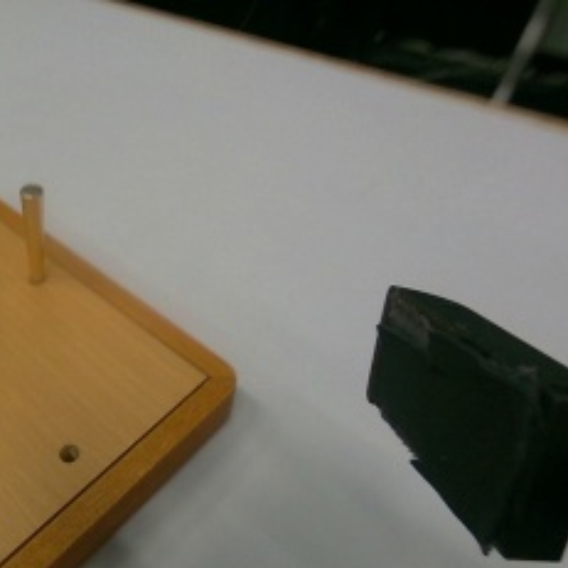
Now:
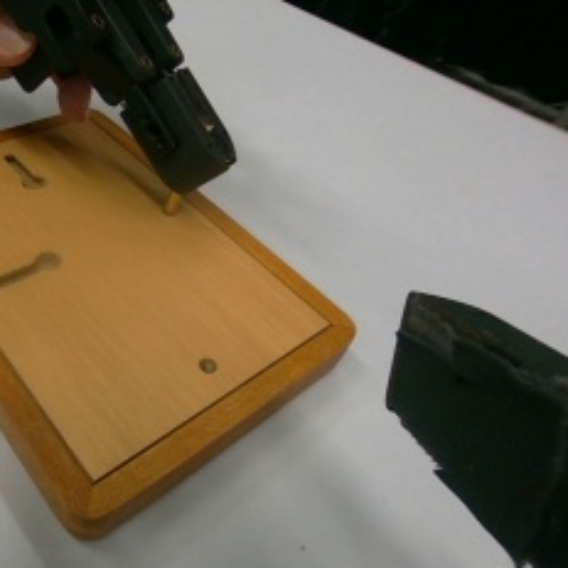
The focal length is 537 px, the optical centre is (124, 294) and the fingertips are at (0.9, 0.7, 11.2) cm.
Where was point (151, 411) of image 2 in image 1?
[3, 522]
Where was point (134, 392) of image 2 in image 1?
out of view
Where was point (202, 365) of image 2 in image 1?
[63, 453]
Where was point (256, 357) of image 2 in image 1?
[124, 433]
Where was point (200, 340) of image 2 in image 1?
[62, 424]
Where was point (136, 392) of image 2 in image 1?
out of view
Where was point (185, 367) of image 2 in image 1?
[44, 460]
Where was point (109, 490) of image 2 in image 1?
out of view
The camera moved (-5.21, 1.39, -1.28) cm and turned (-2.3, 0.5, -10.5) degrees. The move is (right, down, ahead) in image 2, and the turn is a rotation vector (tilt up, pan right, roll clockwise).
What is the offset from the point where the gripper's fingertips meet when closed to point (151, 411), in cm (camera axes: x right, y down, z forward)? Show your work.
Same point in image 1: (3, 522)
Lens distortion: small
With the camera's turn undone = (3, 522) rotated by (2.3, -0.5, 10.5) degrees = (-37, 472)
Disparity in x = -37 - 151 = -188 px
Pixels from centre = -37 - 124 = -161 px
Depth = (focal length × move right - pixels from centre × move ahead) / disparity = (537 × (-5.21) - (-161) × (-1.28)) / (-188) = (-2797.77 - 206.08) / (-188) = -3003.85 / (-188) = 16.0 cm
Right of the camera = (x - centre x) × depth / focal length = (151 - 124) × 16.0 / 537 = 0.8 cm
Down from the camera = (y - centre y) × depth / focal length = (411 - 294) × 16.0 / 537 = 3.5 cm
Offset = (right, down, depth) - fingertips = (0.8, 3.5, 16.0) - (0.9, 0.7, 11.2) = (-0.1, 2.8, 4.8) cm
Is that point where the fingertips would close? no
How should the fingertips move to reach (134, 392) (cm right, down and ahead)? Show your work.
Same point in image 1: out of view, so can't triangulate
Depth ≈ 16.2 cm
Right of the camera = (x - centre x) × depth / focal length = (134 - 124) × 16.2 / 537 = 0.3 cm
Down from the camera = (y - centre y) × depth / focal length = (392 - 294) × 16.2 / 537 = 3.0 cm
Offset = (right, down, depth) - fingertips = (0.3, 3.0, 16.2) - (0.9, 0.7, 11.2) = (-0.6, 2.3, 5.0) cm
Is that point where the fingertips would close? no
